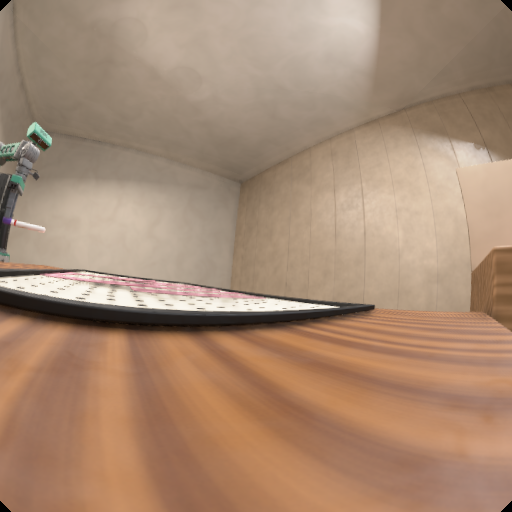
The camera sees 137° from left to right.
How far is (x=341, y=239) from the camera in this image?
6.860 ft

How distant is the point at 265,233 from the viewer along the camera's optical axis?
3.12 metres

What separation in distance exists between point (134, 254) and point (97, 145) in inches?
73.18

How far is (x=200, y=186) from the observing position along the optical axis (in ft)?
11.28

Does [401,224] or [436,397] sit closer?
[436,397]

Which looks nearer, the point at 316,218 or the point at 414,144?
the point at 414,144

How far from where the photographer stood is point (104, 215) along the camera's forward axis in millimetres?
2469

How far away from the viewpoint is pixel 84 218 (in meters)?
2.28

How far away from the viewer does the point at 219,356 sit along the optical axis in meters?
0.15

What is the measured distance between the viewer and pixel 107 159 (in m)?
2.46

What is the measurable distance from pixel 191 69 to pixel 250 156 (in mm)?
1692

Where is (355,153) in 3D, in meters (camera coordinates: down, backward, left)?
(-1.150, -2.026, -1.117)

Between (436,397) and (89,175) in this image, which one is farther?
(89,175)

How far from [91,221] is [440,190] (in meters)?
4.03

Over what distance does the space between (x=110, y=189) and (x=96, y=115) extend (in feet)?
3.68

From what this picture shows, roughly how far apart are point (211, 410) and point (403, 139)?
7.996 feet

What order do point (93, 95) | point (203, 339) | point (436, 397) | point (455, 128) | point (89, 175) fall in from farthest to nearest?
point (89, 175), point (93, 95), point (455, 128), point (203, 339), point (436, 397)

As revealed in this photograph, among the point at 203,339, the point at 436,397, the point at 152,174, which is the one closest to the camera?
the point at 436,397

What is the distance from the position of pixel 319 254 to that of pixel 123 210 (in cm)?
273.5

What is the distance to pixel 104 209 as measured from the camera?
8.097 feet

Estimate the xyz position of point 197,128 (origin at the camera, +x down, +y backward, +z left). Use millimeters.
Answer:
(-1650, -2352, 757)

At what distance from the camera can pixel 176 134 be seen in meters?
2.46

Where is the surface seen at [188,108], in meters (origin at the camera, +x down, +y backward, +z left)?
(-1.703, -1.970, 0.780)
